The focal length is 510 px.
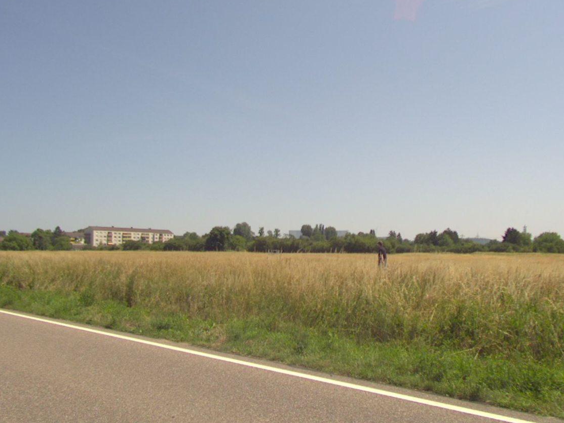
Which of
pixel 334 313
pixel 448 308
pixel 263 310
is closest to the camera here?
pixel 448 308

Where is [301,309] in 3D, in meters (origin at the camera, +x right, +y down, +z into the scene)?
(0.34, 1.63, 8.53)

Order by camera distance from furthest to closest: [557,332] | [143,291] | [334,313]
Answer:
1. [143,291]
2. [334,313]
3. [557,332]

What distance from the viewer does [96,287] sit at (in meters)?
13.2

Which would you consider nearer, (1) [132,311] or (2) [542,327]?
(2) [542,327]

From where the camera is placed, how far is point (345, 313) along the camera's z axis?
25.7ft

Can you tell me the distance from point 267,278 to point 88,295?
418cm

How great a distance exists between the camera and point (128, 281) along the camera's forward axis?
455 inches

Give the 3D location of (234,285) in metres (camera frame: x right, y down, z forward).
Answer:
(-1.14, 1.74, 12.07)

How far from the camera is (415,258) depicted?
469 inches

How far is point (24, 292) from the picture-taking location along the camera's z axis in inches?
573

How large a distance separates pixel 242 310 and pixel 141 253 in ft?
23.5

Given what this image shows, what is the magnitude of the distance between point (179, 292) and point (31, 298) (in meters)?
5.08

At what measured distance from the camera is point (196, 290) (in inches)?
423

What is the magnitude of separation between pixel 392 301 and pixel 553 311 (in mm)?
2088

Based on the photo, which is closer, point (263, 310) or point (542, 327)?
point (542, 327)

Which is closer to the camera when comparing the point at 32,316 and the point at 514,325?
the point at 514,325

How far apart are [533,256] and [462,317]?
375 centimetres

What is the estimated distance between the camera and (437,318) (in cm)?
693

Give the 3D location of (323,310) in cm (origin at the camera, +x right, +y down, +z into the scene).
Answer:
(69, 161, 836)

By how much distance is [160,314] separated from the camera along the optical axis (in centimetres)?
1024

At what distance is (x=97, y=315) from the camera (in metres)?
10.6

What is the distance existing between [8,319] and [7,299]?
230 centimetres
